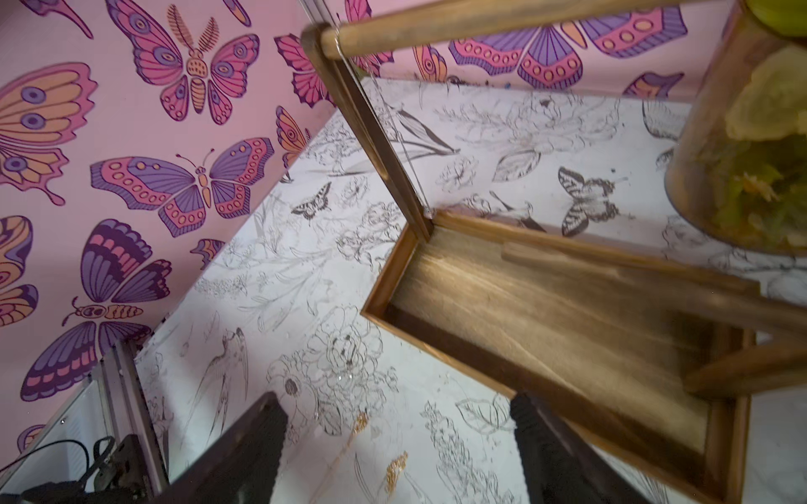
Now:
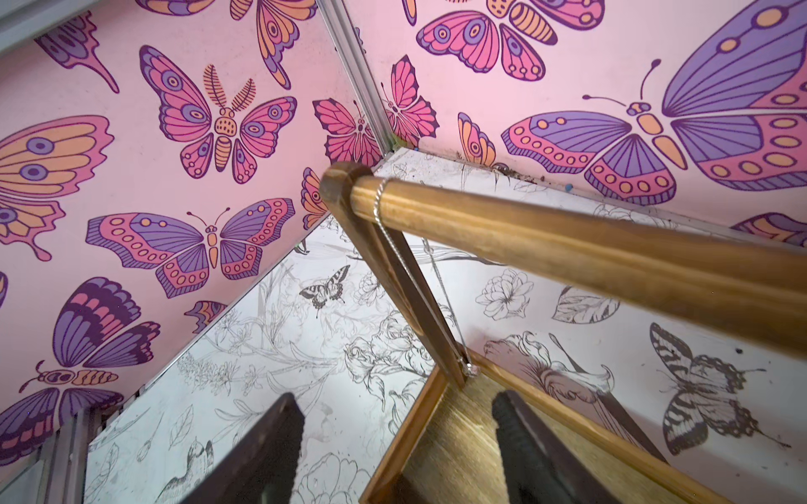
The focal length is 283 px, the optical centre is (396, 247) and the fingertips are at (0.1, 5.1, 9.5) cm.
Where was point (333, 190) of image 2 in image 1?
[307, 42]
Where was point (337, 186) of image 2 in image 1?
[311, 36]
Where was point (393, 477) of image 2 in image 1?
[383, 303]
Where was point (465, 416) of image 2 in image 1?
[431, 256]
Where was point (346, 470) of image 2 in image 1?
[349, 313]
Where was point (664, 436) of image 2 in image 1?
[562, 232]
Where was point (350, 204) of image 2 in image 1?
[321, 47]
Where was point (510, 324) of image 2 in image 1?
[462, 192]
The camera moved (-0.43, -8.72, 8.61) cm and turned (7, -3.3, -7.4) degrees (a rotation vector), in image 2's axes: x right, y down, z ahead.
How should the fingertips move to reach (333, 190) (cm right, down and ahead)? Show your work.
Same point in image 1: (307, 42)
Lens distortion: small, but non-square pixels can throw off triangulation
Depth by eye ≈ 11.7 cm
Right of the camera ≈ -2.6 cm
Down from the camera ≈ -2.2 cm
Offset = (right, down, depth) - fingertips = (-2.6, -2.2, 11.7) - (0.1, 5.1, 9.5) = (-2.7, -7.3, 2.2) cm
Would the fingertips close on that exact spot? no
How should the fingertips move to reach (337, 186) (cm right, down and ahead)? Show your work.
Same point in image 1: (311, 36)
Lens distortion: small, but non-square pixels can throw off triangulation
Depth by eye ≈ 11.6 cm
Right of the camera ≈ -2.4 cm
Down from the camera ≈ -2.3 cm
Offset = (right, down, depth) - fingertips = (-2.4, -2.3, 11.6) - (0.1, 5.1, 9.5) = (-2.5, -7.4, 2.1) cm
Would the fingertips close on that exact spot? no
